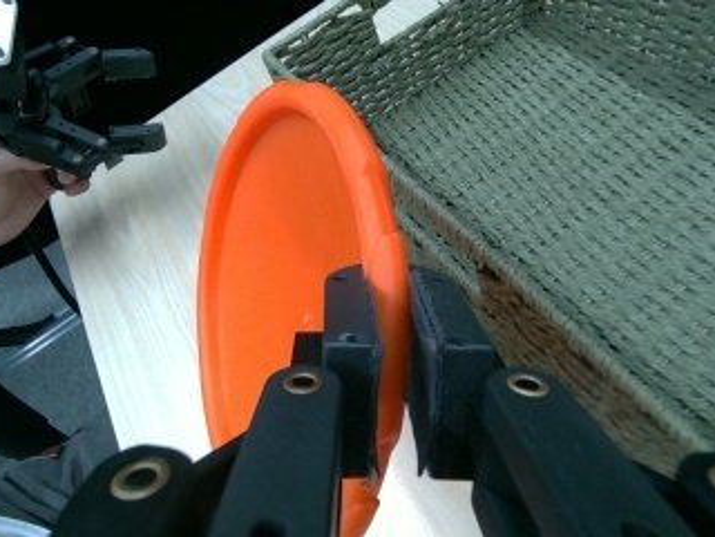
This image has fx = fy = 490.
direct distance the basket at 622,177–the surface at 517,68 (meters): 0.145
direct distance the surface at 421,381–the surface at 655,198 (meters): 0.317
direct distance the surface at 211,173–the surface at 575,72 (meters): 0.341
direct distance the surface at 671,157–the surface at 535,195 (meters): 0.092
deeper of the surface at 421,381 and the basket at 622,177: basket at 622,177
